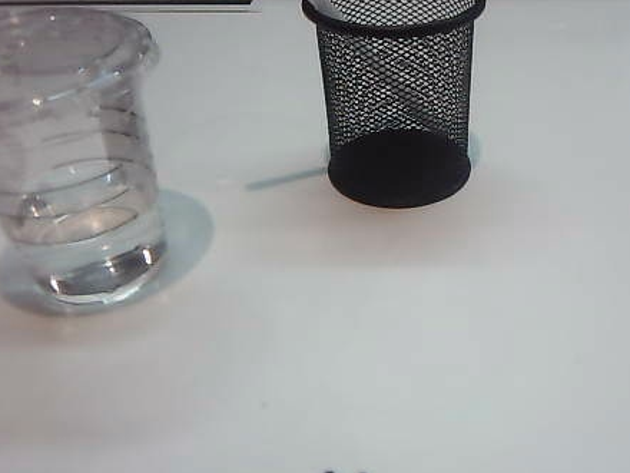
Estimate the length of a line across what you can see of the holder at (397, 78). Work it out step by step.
True span ~ 7.8 cm
Opposite edges: (324, 89), (468, 89)
Apparent span = 468 - 324 = 144 px
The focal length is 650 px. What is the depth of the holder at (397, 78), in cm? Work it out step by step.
Distance from the camera = focal length * true span / apparent span = 650 * 7.8 / 144 = 35.2 cm
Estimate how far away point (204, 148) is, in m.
0.408
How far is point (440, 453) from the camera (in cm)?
23.5
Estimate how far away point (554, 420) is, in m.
0.245
